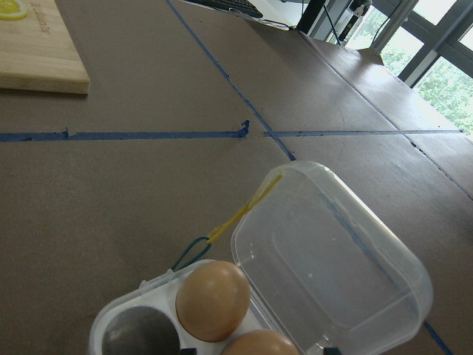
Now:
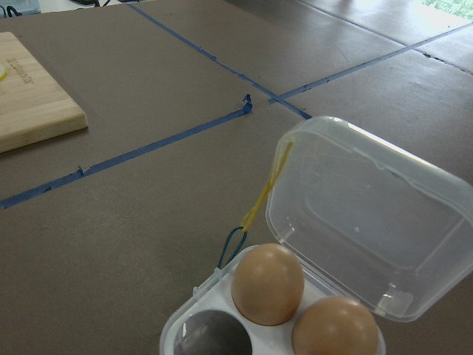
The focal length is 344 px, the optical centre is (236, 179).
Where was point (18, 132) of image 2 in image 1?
[19, 74]
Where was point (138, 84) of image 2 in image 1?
[149, 73]
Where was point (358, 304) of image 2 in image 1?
[291, 344]
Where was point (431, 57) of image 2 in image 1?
[417, 147]
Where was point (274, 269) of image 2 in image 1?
[225, 288]
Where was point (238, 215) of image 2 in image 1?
[203, 228]
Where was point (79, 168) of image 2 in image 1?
[66, 130]
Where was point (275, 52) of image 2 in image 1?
[283, 92]
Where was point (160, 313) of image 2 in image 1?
[98, 296]
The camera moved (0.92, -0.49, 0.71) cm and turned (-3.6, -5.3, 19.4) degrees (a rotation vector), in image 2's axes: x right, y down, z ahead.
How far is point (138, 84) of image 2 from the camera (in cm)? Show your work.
In image 1: (149, 73)
Lens distortion: small
Corrected for the turn = (149, 73) rotated by (3.6, 5.3, -19.4) degrees = (147, 82)
Shift in x = 147 - 138 = 9 px, too small to triangulate
Depth ~ 44.0 cm
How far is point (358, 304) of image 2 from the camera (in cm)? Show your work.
In image 1: (291, 344)
Lens distortion: small
Corrected for the turn = (291, 344) rotated by (3.6, 5.3, -19.4) degrees = (370, 290)
Shift in y = 290 - 304 = -14 px
Pixels from centre = 290 - 179 = 111 px
Depth = (focal length * move down - pixels from centre * move ahead) / shift = (344 * (-0.49) - 111 * 0.71) / (-14) = (-168.56 - 78.81) / (-14) = -247.37 / (-14) = 17.7 cm
